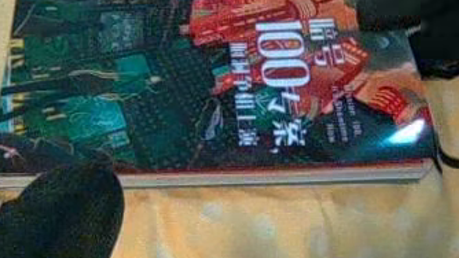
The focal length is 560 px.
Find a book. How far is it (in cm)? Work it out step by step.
Position in the image: (179, 67)
Endpoints: (6, 70), (416, 66)
Apparent span = √((416 − 6)² + (70 − 66)²) = 410 px
True span ≈ 20.2 cm
Depth = focal length × true span / apparent span = 560 × 20.2 / 410 = 27.6 cm
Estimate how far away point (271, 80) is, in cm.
27.5
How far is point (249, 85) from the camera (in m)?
0.27
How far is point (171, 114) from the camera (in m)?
0.26
